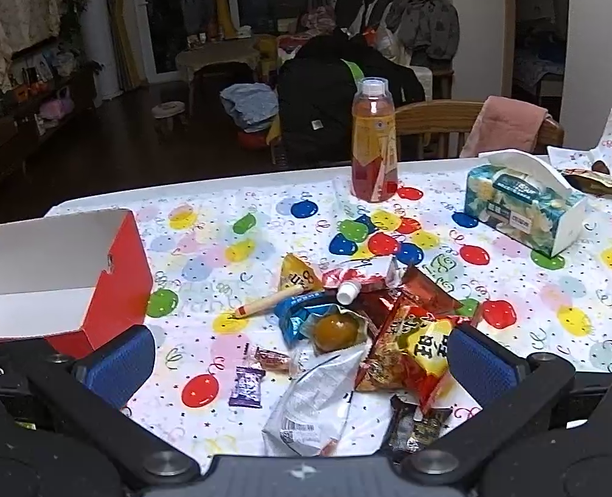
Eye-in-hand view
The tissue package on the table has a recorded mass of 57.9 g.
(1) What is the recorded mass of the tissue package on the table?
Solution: 57.9 g
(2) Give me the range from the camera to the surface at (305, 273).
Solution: 51.2 centimeters
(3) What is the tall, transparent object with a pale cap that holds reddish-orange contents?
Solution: It is a bottle.
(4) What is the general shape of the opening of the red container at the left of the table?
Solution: Rectangular
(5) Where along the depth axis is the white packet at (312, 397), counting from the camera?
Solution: 37.5 centimeters
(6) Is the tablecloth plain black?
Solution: No, it is not.
